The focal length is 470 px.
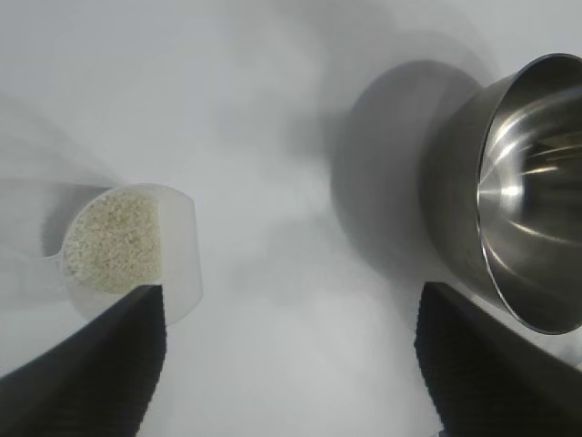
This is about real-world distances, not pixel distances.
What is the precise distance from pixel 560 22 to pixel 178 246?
45.3 centimetres

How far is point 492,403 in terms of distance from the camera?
85 mm

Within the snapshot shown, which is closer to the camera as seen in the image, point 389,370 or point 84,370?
point 84,370

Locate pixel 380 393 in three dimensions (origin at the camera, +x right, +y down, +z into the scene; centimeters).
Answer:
(7.2, 16.2, 40.8)

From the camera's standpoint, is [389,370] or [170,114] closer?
[170,114]

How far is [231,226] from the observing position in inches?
13.23

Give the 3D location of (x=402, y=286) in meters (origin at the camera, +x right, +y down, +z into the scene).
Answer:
(0.093, 0.071, 0.416)

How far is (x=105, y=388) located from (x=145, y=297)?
25mm

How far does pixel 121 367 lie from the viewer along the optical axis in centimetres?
9.5

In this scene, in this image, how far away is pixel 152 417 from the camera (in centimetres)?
31.5

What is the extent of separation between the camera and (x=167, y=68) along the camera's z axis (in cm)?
31.1

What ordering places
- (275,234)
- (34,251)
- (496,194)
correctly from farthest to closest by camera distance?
(496,194) → (275,234) → (34,251)

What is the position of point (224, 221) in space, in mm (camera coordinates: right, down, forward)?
(-52, 11, 333)

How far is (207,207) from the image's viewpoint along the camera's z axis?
327 mm

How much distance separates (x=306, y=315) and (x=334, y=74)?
192mm

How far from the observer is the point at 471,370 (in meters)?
0.094

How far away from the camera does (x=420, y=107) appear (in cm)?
41.4

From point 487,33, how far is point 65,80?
1.194 feet

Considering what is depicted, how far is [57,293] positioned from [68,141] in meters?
0.091

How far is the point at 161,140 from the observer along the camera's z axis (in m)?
0.310

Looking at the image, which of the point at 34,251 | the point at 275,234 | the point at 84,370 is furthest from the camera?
the point at 275,234

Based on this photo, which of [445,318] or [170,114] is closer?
[445,318]

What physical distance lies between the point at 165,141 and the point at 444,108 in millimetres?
252
